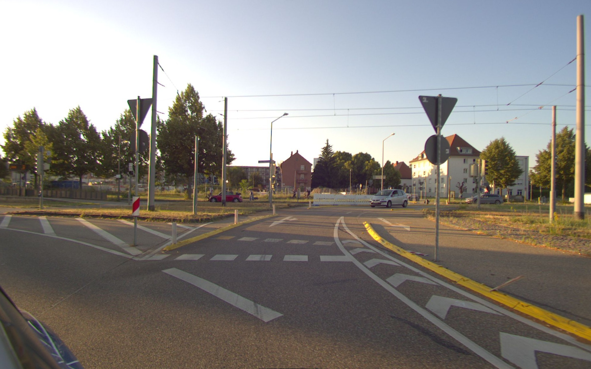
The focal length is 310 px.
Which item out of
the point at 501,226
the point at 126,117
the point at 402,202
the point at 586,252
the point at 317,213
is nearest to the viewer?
the point at 586,252

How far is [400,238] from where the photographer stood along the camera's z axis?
8767 millimetres

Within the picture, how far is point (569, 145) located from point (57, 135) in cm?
7752

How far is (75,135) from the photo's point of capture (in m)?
44.7

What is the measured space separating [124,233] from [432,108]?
31.7 ft

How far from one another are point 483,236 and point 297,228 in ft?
19.3

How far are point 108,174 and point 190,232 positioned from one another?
42.8m

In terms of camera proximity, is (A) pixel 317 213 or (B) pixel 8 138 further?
(B) pixel 8 138

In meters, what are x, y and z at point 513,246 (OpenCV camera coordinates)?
(5.41, 1.49, 7.46)

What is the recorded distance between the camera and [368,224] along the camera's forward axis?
1173 cm

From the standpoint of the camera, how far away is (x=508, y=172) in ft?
191

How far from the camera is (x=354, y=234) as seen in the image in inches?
383

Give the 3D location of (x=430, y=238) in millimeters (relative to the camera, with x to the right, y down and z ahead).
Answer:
(3978, 1524, 8766)

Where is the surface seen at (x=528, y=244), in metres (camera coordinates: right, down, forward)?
(6.06, 1.51, 7.86)

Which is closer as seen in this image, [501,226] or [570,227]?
[570,227]

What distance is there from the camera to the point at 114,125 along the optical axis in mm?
43579

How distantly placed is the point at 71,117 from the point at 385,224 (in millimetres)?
52226

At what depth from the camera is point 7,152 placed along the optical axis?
4850 cm

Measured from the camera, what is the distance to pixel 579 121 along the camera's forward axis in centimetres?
1294

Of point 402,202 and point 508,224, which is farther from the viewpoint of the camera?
point 402,202

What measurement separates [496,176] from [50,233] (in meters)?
68.7

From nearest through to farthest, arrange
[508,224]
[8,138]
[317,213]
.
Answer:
[508,224], [317,213], [8,138]

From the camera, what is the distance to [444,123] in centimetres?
606
